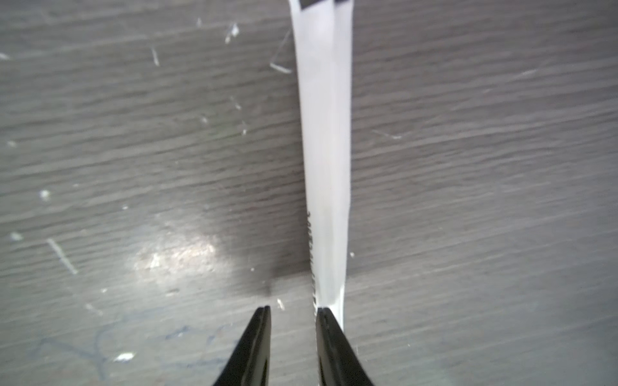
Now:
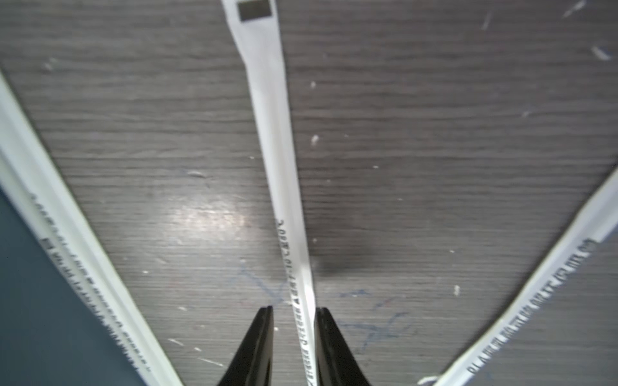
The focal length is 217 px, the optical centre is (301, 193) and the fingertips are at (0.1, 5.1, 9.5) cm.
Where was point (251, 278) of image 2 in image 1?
[56, 345]
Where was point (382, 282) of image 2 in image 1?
[201, 315]
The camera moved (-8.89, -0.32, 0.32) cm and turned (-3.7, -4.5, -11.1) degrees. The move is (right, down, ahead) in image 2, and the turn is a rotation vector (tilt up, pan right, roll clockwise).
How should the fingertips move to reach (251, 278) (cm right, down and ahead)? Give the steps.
In image 1: (56, 345)
Lens distortion: small
Without the rotation = (56, 345) rotated by (3.7, 4.5, 11.1) degrees = (79, 272)
Shift in x = 79 − 251 = -172 px
Pixels from centre = 79 − 301 = -222 px
Depth = (focal length × move right − pixels from centre × move ahead) ÷ shift = (217 × (-8.89) − (-222) × 0.32) ÷ (-172) = (-1929.13 − (-71.04)) ÷ (-172) = -1858.09 ÷ (-172) = 10.8 cm
Right of the camera ≈ -2.5 cm
Down from the camera ≈ 3.9 cm
Offset = (right, down, depth) − fingertips = (-2.5, 3.9, 10.8) − (0.1, 5.1, 9.5) = (-2.6, -1.2, 1.3) cm
Between the fingers? no
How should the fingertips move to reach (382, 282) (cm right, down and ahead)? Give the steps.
In image 1: (201, 315)
Lens distortion: small
Without the rotation = (201, 315) rotated by (3.7, 4.5, 11.1) degrees = (205, 275)
Shift in x = 205 − 382 = -177 px
Pixels from centre = 205 − 301 = -96 px
Depth = (focal length × move right − pixels from centre × move ahead) ÷ shift = (217 × (-8.89) − (-96) × 0.32) ÷ (-177) = (-1929.13 − (-30.72)) ÷ (-177) = -1898.41 ÷ (-177) = 10.7 cm
Right of the camera ≈ 4.0 cm
Down from the camera ≈ 4.1 cm
Offset = (right, down, depth) − fingertips = (4.0, 4.1, 10.7) − (0.1, 5.1, 9.5) = (3.9, -1.0, 1.2) cm
Between the fingers? no
